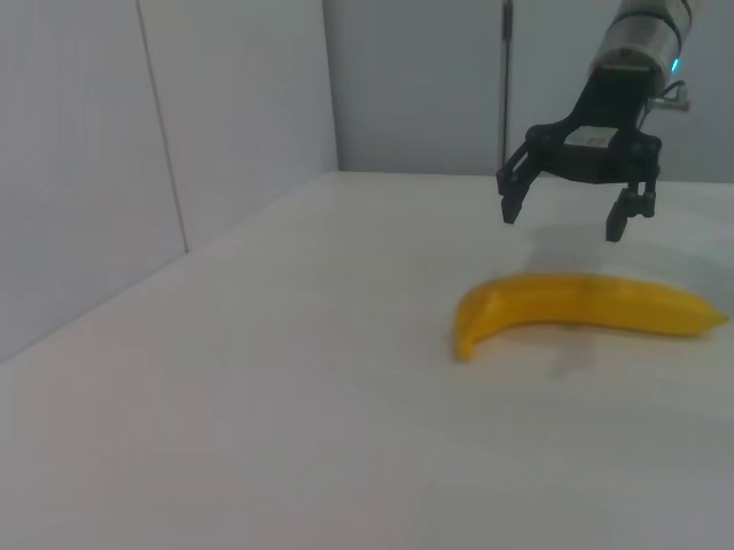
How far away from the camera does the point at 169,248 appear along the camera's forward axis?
69.7 centimetres

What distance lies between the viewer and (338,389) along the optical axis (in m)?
0.466

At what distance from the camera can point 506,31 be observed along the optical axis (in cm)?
86.5

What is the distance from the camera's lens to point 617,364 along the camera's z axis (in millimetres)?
467

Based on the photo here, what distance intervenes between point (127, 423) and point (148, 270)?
25.3cm

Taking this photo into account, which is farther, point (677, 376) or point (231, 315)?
point (231, 315)

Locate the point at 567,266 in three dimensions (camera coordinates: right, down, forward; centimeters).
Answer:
(18.4, -1.0, 62.2)

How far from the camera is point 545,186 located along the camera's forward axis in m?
0.849

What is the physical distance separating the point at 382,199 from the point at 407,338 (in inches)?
14.16

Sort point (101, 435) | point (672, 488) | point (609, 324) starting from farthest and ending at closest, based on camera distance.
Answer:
point (609, 324) → point (101, 435) → point (672, 488)

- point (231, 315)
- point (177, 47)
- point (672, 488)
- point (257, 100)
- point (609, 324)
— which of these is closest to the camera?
point (672, 488)

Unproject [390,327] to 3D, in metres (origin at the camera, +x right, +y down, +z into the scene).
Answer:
(0.024, 0.038, 0.542)

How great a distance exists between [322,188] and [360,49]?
196 mm

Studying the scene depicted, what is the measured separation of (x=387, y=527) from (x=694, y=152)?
2.251 feet

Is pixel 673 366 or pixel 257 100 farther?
pixel 257 100

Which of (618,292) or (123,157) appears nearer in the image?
(618,292)

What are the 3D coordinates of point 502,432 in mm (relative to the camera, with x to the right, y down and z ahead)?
(84, 90, 409)

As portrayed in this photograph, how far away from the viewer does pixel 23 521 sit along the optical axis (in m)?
0.372

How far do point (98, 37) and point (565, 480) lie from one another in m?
0.497

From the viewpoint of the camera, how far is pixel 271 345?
0.529 meters

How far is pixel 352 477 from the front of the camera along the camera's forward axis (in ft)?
1.258

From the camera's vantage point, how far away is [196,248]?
73.9 centimetres

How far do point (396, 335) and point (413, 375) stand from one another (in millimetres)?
59
